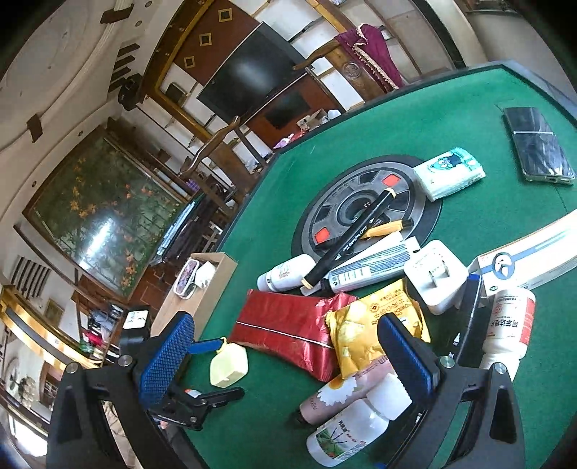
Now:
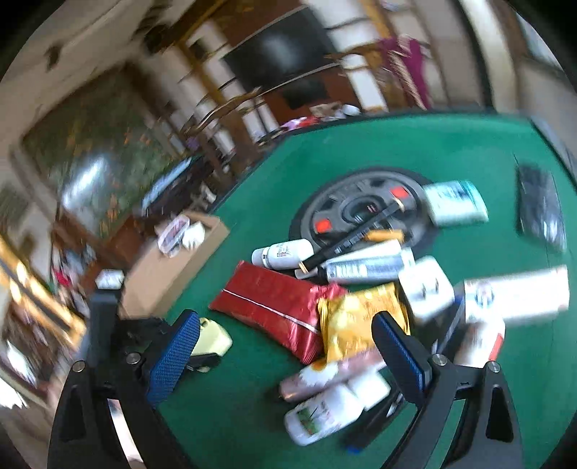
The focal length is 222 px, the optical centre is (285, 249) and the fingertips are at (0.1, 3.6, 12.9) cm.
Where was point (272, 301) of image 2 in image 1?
[281, 324]
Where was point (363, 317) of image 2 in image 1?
[372, 323]
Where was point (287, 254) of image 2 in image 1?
[289, 273]
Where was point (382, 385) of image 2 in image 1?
[404, 392]
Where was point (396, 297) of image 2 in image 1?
[405, 292]
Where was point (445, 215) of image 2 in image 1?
[441, 188]
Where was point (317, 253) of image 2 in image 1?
[318, 265]
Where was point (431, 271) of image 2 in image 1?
[437, 255]
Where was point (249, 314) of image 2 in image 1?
[262, 341]
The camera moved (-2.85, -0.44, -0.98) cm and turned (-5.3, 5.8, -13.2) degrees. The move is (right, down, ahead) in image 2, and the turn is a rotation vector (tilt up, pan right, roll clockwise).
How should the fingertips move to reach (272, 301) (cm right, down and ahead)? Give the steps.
Match in image 1: (281, 324)
Lens distortion: small
With the camera's turn undone = (281, 324) rotated by (5.3, -5.8, 13.2) degrees = (244, 297)
Parallax in x = 244 - 272 = -28 px
Pixels from centre = 244 - 285 = -41 px
Depth = (focal length * move right - pixels from centre * move ahead) / parallax = (222 * (-2.85) - (-41) * (-0.98)) / (-28) = (-632.7 - 40.18) / (-28) = -672.88 / (-28) = 24.0 cm
Right of the camera = (x - centre x) * depth / focal length = (272 - 285) * 24.0 / 222 = -1.4 cm
Down from the camera = (y - centre y) * depth / focal length = (301 - 249) * 24.0 / 222 = 5.6 cm
Offset = (right, down, depth) - fingertips = (-1.4, 5.6, 24.0) - (0.1, 3.6, 12.9) = (-1.5, 2.0, 11.1) cm
Between the fingers? no
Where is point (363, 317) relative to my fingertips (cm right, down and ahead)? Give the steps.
Match in image 1: (372, 323)
Lens distortion: small
With the camera's turn undone = (372, 323) rotated by (5.3, -5.8, 13.2) degrees = (330, 313)
Parallax in x = 330 - 363 = -33 px
Pixels from centre = 330 - 285 = 45 px
Depth = (focal length * move right - pixels from centre * move ahead) / parallax = (222 * (-2.85) - 45 * (-0.98)) / (-33) = (-632.7 - (-44.1)) / (-33) = -588.6 / (-33) = 17.8 cm
Right of the camera ≈ 6.8 cm
Down from the camera ≈ 5.9 cm
Offset = (right, down, depth) - fingertips = (6.8, 5.9, 17.8) - (0.1, 3.6, 12.9) = (6.7, 2.3, 4.9) cm
Between the fingers? no
